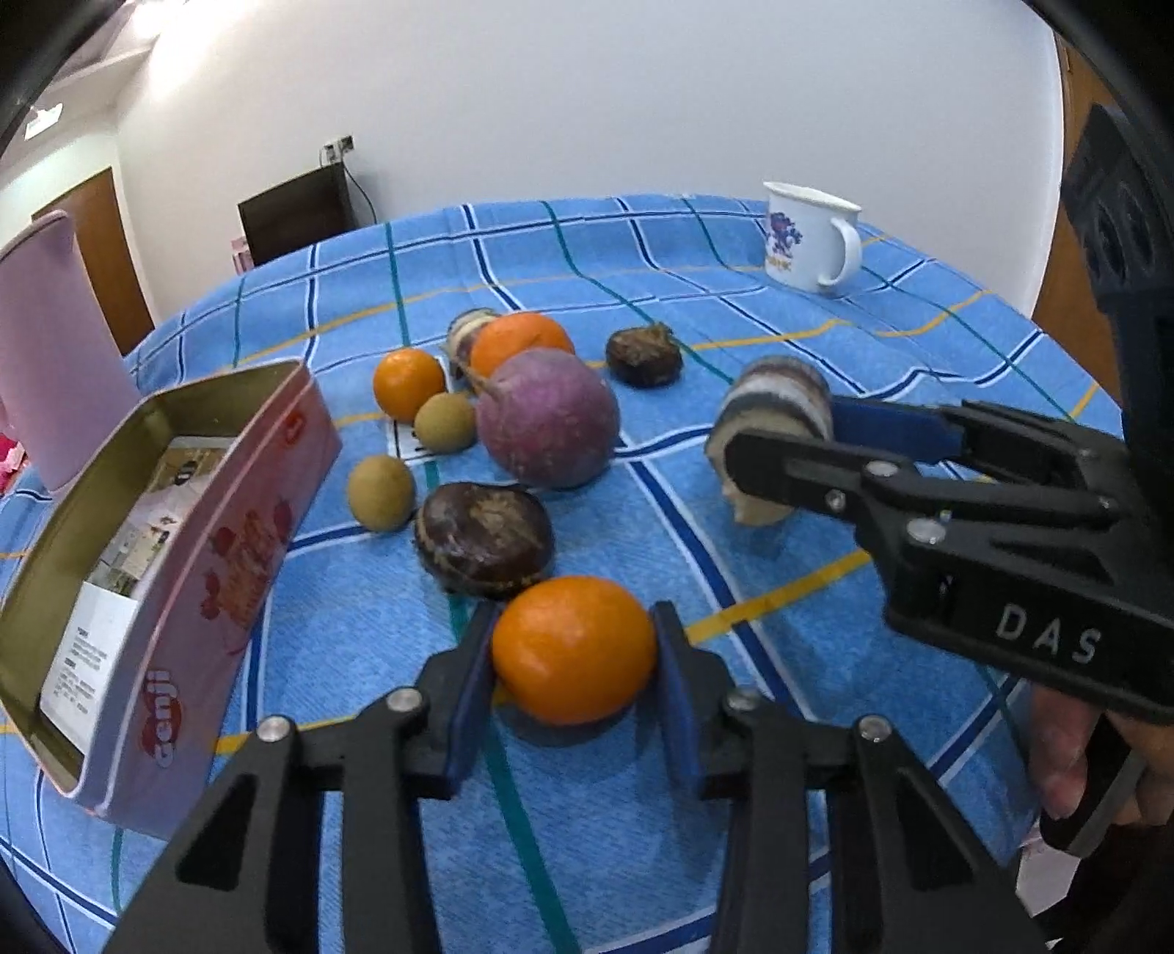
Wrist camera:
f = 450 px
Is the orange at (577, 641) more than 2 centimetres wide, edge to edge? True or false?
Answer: true
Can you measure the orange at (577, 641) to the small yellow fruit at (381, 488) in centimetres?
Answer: around 9.4 centimetres
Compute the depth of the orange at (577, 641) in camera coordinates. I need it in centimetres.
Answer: around 9.1 centimetres
